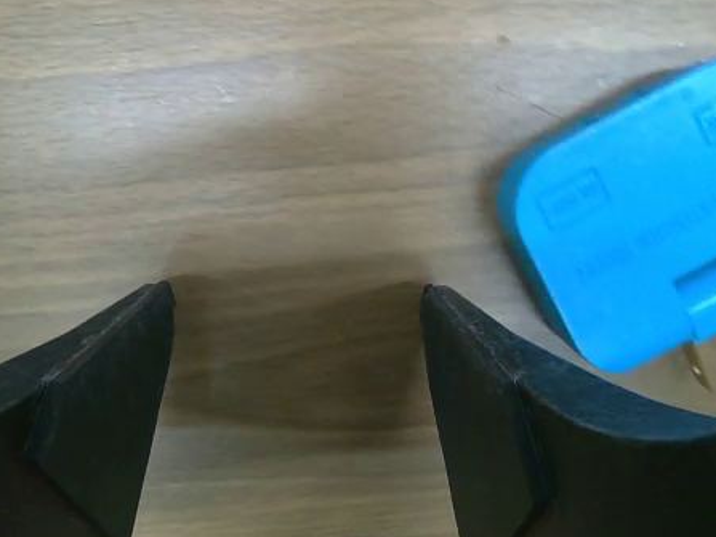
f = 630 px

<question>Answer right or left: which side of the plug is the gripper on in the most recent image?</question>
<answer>left</answer>
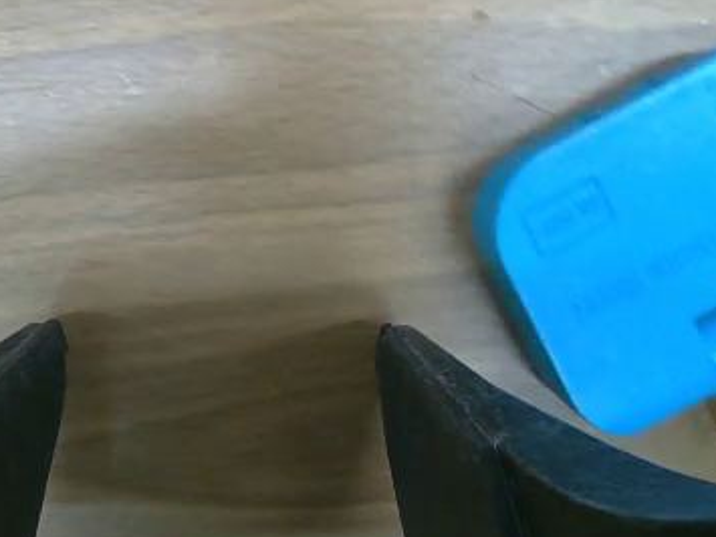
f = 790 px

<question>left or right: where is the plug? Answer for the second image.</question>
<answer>right</answer>
